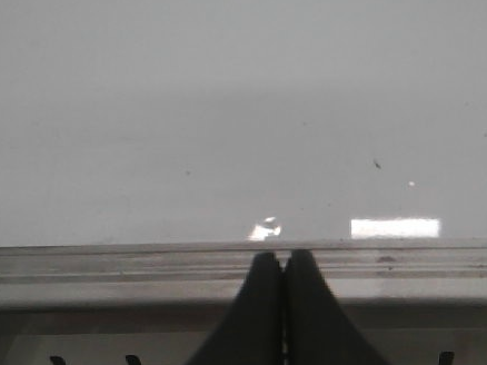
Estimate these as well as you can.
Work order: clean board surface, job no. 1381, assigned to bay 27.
Does the direction the gripper faces take it within 4.1 centimeters of the rail seen at column 476, row 265?
Answer:
No.
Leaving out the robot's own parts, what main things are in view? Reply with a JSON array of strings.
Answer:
["whiteboard", "metal rail"]
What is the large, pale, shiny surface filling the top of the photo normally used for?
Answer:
Writing and drawing with markers
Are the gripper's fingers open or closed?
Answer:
The gripper looks closed, with its fingers together.
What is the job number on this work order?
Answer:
The job number is 1381.
